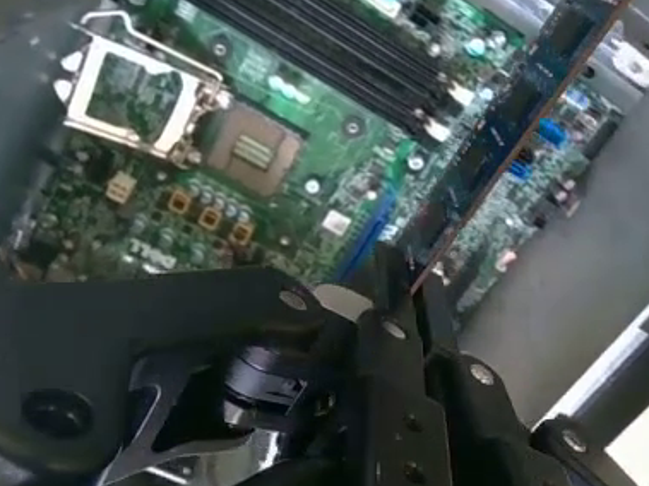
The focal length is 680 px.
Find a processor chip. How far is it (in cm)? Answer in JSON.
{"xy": [256, 148], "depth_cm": 35.6}
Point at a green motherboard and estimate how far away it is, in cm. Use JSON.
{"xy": [293, 177], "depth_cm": 36.6}
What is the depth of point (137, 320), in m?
0.091
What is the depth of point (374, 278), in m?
0.145
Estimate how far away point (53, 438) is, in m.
0.068
